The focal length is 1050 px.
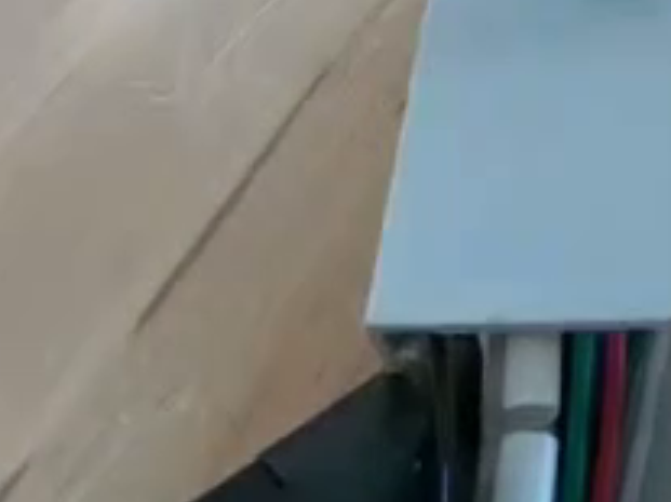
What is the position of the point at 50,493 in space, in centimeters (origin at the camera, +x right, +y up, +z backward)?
(-3.7, -3.3, -16.0)

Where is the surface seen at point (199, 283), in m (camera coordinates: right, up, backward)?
(-0.019, -0.005, -0.171)

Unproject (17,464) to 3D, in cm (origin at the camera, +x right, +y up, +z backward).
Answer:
(-4.2, -3.0, -16.5)

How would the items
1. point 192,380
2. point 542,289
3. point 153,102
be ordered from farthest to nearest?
point 153,102, point 192,380, point 542,289

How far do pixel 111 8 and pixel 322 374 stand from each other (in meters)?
0.100

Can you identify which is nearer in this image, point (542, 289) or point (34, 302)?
point (542, 289)

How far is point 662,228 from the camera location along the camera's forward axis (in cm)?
8.3

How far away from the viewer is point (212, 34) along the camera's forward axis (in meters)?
0.203

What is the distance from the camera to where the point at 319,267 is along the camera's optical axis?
6.41 inches

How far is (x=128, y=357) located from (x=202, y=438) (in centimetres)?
2.1

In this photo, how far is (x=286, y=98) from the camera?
0.186 meters

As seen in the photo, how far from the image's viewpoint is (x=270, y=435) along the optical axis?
15.0 cm

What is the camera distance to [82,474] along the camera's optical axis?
0.160 m

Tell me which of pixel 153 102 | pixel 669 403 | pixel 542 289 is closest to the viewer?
pixel 542 289

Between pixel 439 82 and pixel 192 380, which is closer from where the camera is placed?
pixel 439 82

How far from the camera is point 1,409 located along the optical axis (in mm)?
172

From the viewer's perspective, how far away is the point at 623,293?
3.21 inches

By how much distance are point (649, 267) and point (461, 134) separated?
0.022m

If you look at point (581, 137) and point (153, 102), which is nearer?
point (581, 137)

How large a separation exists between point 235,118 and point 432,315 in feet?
0.356

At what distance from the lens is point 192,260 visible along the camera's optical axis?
0.174 m

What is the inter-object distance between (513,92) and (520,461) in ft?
0.113
